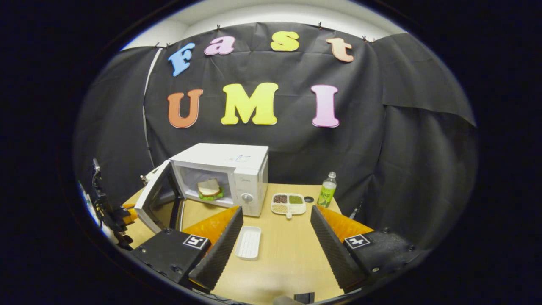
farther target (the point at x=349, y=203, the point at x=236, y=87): The point at x=349, y=203.
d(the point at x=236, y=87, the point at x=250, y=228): 35.5 in.
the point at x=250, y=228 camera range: 17.7 in.
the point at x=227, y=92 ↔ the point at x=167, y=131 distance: 24.4 in.
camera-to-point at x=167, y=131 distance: 33.3 in.
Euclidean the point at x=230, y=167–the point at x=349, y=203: 40.6 in.
